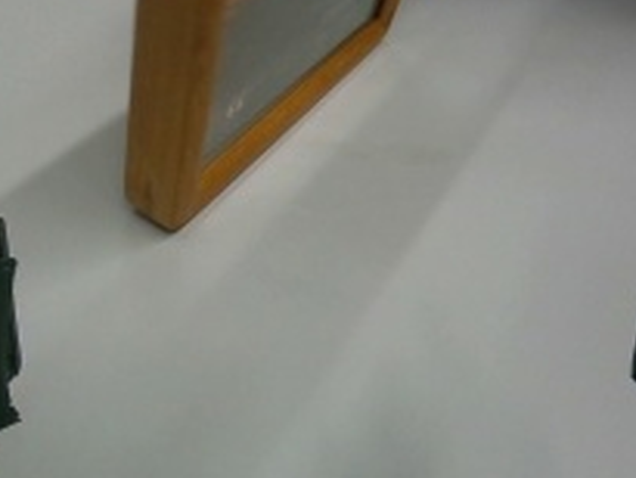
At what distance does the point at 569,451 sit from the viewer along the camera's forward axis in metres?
0.18

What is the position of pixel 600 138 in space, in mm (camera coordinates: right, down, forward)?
(119, -43, 296)

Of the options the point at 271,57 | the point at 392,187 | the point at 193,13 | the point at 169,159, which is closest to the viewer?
the point at 193,13

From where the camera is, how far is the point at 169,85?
18.1cm

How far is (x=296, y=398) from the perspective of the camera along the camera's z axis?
18.1 centimetres

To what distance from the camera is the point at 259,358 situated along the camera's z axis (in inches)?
7.40

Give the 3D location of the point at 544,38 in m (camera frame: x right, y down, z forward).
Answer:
(0.115, -0.102, 0.352)

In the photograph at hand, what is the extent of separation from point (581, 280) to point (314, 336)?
97 millimetres

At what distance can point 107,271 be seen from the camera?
0.20 meters

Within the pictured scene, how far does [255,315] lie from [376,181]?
0.08 metres

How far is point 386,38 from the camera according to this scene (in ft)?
1.07

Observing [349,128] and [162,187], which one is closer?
[162,187]

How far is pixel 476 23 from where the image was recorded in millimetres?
352

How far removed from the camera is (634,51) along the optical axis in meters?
0.36

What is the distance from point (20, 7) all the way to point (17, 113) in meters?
0.08

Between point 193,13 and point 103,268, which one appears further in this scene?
point 103,268

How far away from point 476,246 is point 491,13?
179mm

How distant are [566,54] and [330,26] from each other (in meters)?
0.14

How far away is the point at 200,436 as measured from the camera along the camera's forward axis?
0.17 meters

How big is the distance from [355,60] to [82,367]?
0.611 feet

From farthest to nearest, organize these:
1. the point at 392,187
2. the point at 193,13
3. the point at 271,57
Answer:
1. the point at 392,187
2. the point at 271,57
3. the point at 193,13

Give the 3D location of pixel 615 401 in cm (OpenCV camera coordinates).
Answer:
(8.4, 4.6, 19.9)

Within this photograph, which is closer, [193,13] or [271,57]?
[193,13]
